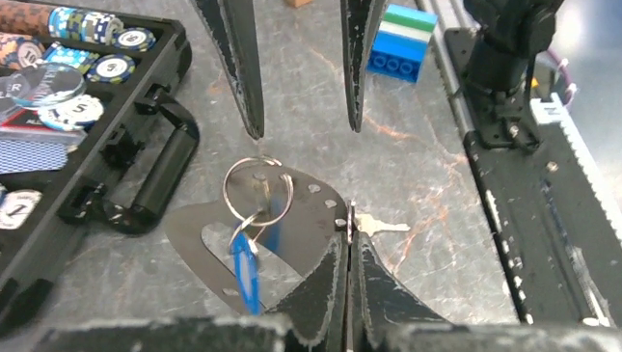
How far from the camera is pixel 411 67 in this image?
0.474 meters

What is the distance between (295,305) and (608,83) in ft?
1.854

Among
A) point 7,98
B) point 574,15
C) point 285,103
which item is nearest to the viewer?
point 7,98

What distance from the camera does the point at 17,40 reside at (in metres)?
0.424

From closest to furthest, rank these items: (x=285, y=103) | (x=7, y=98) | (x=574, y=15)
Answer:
(x=7, y=98)
(x=285, y=103)
(x=574, y=15)

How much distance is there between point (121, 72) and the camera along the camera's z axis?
417 millimetres

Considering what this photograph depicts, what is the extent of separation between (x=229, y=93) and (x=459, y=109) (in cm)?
25.9

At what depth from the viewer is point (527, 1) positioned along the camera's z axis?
0.354m

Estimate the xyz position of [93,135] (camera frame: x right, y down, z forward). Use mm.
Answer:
(-181, -33, 369)

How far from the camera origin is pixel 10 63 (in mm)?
423

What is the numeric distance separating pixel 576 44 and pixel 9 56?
0.649m

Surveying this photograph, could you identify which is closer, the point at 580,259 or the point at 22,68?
the point at 580,259

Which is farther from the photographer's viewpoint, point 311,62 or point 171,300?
point 311,62

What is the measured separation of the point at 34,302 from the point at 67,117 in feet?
0.514

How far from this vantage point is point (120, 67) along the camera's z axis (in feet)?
1.382

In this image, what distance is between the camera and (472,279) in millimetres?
343

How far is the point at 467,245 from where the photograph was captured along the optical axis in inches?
14.27

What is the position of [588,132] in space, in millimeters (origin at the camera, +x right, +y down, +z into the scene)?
(312, -49, 438)

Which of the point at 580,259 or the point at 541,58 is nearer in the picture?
the point at 580,259

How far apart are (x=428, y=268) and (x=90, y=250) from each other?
11.37 inches

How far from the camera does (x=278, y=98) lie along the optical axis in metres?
0.475

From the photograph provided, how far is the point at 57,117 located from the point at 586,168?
0.506 meters

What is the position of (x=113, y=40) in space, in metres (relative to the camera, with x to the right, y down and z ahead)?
(-0.201, -0.138, 0.453)
